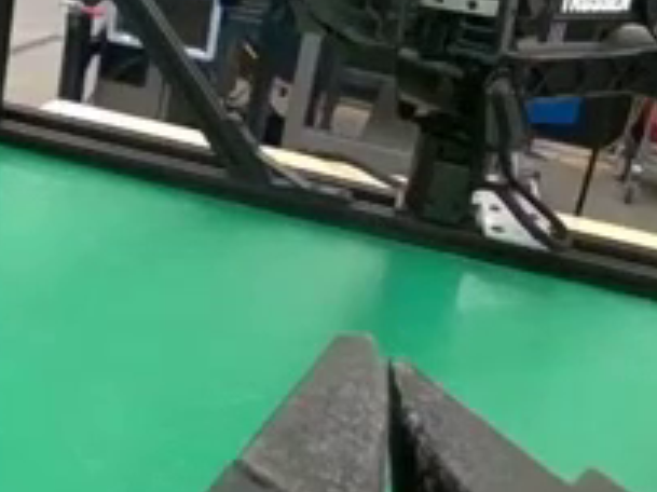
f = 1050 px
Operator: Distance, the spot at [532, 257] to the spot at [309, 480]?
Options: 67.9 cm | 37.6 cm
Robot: 67.9 cm
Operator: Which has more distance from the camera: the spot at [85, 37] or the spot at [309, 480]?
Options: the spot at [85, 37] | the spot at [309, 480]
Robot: the spot at [85, 37]
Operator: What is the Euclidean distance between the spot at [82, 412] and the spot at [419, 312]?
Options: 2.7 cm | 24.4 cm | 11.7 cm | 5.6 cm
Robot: 24.4 cm
